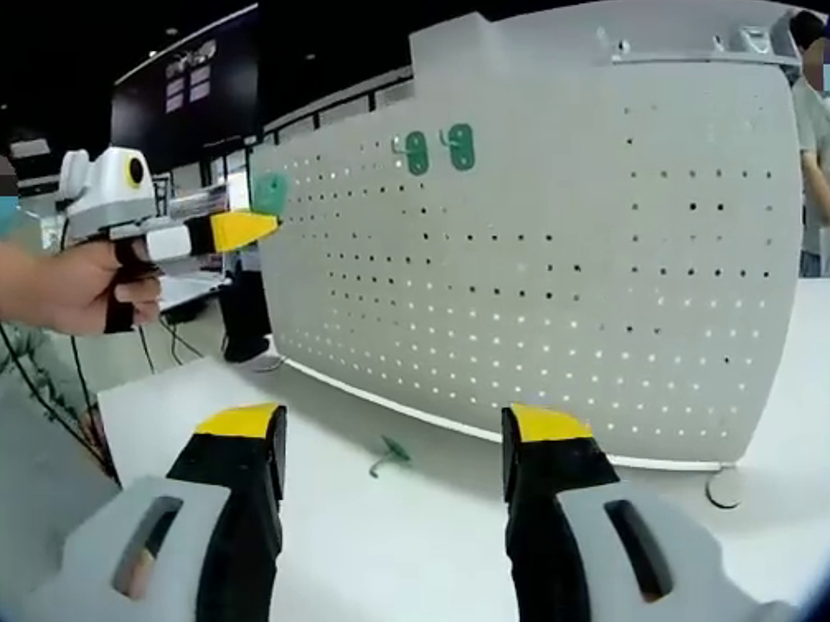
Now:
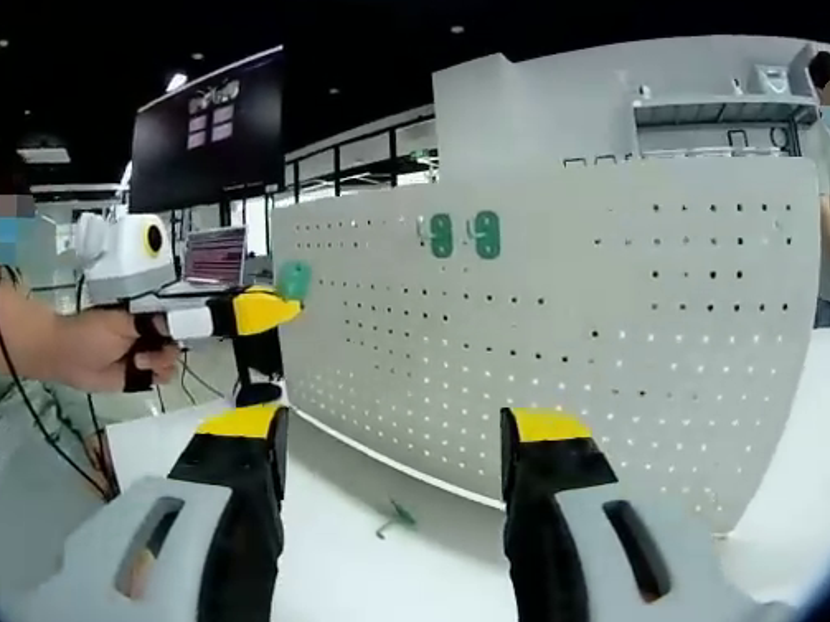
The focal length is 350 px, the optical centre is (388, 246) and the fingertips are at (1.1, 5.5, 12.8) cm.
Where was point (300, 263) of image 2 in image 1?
[276, 179]
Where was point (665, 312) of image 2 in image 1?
[648, 242]
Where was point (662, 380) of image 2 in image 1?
[649, 314]
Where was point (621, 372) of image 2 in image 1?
[607, 305]
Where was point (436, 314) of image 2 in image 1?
[416, 233]
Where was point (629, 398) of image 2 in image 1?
[617, 334]
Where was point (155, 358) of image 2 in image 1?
[136, 290]
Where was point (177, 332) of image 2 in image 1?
[156, 253]
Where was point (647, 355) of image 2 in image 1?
[632, 283]
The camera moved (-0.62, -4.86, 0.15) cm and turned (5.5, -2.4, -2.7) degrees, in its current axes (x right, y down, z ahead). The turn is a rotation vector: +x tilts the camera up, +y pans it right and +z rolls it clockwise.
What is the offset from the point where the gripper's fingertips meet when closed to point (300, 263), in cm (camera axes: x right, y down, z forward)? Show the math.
In image 1: (276, 179)
Lens distortion: too large to triangulate
Depth ≈ 25.1 cm
Right of the camera = (x − centre x) × depth ÷ focal length = (300 − 388) × 25.1 ÷ 350 = -6.3 cm
Down from the camera = (y − centre y) × depth ÷ focal length = (263 − 246) × 25.1 ÷ 350 = 1.2 cm
Offset = (right, down, depth) − fingertips = (-6.3, 1.2, 25.1) − (1.1, 5.5, 12.8) = (-7.4, -4.3, 12.3) cm
Between the fingers? no
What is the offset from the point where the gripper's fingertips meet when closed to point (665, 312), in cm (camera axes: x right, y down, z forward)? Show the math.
In image 1: (648, 242)
Lens distortion: too large to triangulate
Depth ≈ 21.0 cm
Right of the camera ≈ 22.1 cm
Down from the camera ≈ 5.3 cm
Offset = (right, down, depth) − fingertips = (22.1, 5.3, 21.0) − (1.1, 5.5, 12.8) = (21.0, -0.2, 8.2) cm
Between the fingers? no
